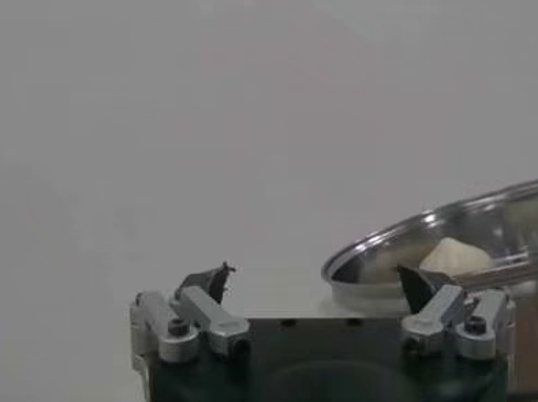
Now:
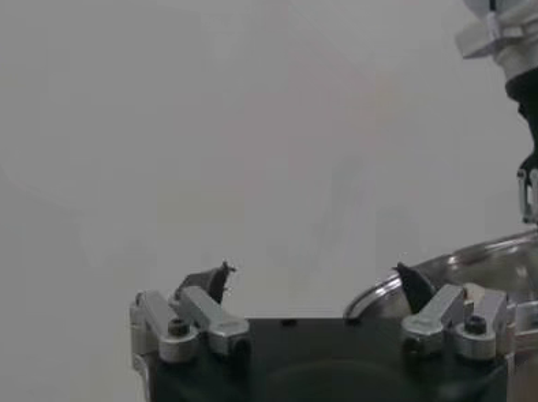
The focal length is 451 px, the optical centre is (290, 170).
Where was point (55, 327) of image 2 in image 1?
[40, 290]
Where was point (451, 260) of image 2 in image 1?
[429, 219]
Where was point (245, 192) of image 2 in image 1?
[228, 156]
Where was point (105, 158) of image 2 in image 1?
[87, 122]
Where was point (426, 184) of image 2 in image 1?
[409, 148]
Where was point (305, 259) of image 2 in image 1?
[288, 222]
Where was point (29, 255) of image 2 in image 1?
[11, 219]
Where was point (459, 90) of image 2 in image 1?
[442, 54]
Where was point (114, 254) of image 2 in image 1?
[97, 217]
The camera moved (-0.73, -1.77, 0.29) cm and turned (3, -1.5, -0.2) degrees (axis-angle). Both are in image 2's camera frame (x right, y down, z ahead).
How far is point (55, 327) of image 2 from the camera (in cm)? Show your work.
Match in image 1: (40, 290)
Lens distortion: small
Without the rotation = (40, 290) rotated by (-3, 1.5, 0.2) degrees = (51, 313)
Parallax in y = 313 - 327 = -14 px
Pixels from centre = 313 - 170 = 143 px
Depth = (focal length * move down - pixels from centre * move ahead) / parallax = (451 * (-1.77) - 143 * 0.29) / (-14) = (-798.27 - 41.47) / (-14) = -839.74 / (-14) = 60.0 cm
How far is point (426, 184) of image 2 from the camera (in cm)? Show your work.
Match in image 1: (409, 148)
Lens distortion: small
Without the rotation = (409, 148) rotated by (-3, 1.5, 0.2) degrees = (422, 172)
Parallax in y = 172 - 184 = -12 px
Pixels from centre = 172 - 170 = 2 px
Depth = (focal length * move down - pixels from centre * move ahead) / parallax = (451 * (-1.77) - 2 * 0.29) / (-12) = (-798.27 - 0.58) / (-12) = -798.85 / (-12) = 66.6 cm
